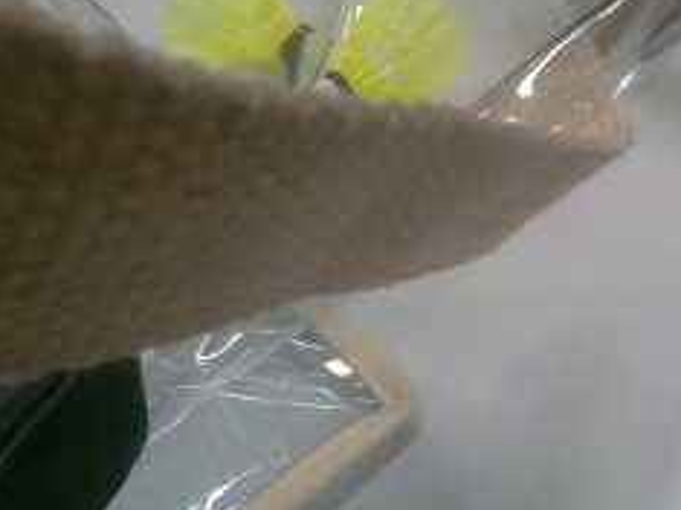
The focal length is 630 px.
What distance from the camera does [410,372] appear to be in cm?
19.0

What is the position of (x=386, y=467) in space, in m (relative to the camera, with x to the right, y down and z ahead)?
(0.012, 0.057, 0.164)

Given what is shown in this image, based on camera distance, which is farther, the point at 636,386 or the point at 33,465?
the point at 636,386

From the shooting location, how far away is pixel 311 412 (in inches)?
6.63

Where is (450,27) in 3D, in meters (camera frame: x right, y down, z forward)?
(0.049, -0.101, 0.281)

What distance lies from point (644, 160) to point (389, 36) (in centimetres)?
13.9

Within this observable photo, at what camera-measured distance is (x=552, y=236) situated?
0.818ft

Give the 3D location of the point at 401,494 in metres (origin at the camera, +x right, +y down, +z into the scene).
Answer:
(0.016, 0.062, 0.159)

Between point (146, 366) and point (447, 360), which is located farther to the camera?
point (447, 360)

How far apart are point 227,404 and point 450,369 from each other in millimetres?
69

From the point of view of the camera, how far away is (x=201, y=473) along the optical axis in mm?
154

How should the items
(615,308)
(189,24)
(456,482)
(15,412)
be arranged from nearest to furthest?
(15,412)
(456,482)
(615,308)
(189,24)

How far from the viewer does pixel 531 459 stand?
17.1 cm

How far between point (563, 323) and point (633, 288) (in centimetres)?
4.0

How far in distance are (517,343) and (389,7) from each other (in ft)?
0.53

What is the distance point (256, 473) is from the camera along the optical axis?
0.509 ft

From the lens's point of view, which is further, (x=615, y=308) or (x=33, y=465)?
(x=615, y=308)

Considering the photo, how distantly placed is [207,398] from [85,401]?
9.9 centimetres

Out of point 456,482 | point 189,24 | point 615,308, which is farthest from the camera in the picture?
point 189,24

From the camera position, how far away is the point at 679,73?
1.281 feet

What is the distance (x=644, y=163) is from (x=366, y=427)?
0.22m

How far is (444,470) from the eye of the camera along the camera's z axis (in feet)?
0.54

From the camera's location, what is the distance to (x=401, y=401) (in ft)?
0.56
